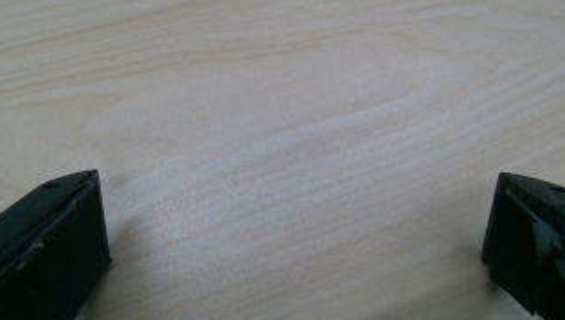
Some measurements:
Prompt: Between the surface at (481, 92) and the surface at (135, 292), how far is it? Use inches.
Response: 4.5 in

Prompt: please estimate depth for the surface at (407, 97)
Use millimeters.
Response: 120 mm

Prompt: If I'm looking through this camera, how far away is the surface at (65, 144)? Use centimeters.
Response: 10.6 cm

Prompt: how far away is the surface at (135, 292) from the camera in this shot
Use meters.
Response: 0.089 m

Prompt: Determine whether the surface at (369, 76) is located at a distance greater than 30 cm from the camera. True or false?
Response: false

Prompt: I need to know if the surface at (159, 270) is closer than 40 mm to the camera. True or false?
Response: false

